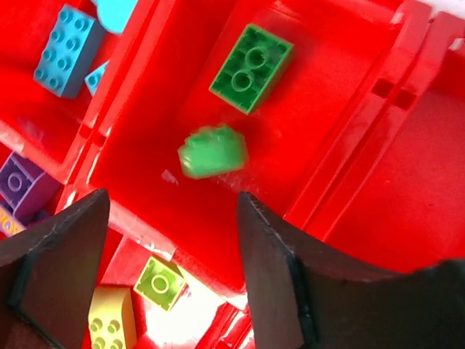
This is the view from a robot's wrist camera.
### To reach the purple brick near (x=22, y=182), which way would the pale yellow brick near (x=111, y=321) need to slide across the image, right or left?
left

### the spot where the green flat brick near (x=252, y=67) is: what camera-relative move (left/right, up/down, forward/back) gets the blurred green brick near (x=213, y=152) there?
2.4 cm right, 5.2 cm up, 0.6 cm forward

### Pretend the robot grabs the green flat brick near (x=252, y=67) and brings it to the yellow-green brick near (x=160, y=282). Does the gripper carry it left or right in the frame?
left

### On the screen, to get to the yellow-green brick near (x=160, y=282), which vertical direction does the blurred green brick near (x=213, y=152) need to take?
down

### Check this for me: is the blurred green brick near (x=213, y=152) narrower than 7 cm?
yes

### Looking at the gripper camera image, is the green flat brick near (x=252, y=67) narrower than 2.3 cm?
no

